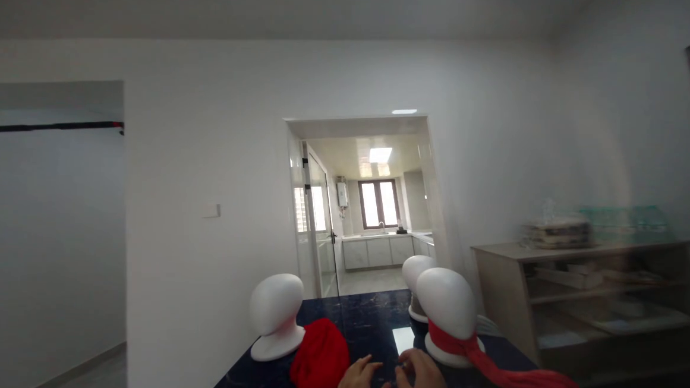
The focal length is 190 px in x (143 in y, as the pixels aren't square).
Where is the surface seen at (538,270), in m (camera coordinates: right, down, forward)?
(1.047, 0.549, 0.807)

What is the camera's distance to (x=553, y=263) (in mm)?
826

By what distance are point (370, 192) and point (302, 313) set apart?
154.34 inches

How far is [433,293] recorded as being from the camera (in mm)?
462

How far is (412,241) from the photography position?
3648mm

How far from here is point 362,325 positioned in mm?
655

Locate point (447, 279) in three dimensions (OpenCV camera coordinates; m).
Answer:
(0.298, 0.331, 0.477)

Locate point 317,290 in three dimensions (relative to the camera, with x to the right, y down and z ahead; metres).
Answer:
(-0.188, 0.885, 1.275)

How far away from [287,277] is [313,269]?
632 millimetres

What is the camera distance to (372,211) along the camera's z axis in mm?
4847

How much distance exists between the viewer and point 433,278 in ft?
1.638

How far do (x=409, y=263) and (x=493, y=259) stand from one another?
1.594 ft

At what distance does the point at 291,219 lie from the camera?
3.492 feet

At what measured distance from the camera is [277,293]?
25.18 inches

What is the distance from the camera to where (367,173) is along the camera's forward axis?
4.103 metres

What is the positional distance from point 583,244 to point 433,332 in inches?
35.03

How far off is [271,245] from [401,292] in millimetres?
760
